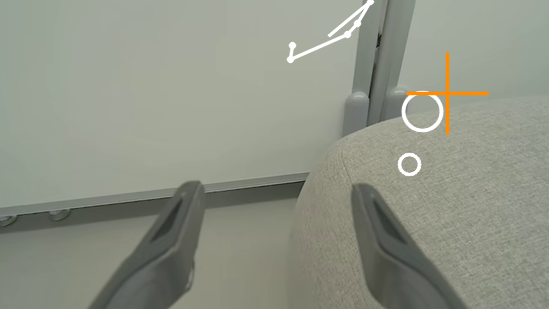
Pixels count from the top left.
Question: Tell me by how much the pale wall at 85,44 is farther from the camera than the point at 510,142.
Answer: 21.1 cm

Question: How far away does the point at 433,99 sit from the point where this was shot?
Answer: 63.5 cm

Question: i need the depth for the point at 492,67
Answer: 61.6 cm

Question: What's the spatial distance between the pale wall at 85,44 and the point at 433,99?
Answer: 55.0 cm

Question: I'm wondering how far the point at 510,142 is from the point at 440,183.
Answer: 7.2 cm

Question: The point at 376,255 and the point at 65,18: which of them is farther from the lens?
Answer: the point at 65,18

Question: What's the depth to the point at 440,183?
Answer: 25.3 cm

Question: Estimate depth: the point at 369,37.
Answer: 55.5 cm

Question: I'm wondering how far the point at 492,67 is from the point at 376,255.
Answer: 65.2 cm

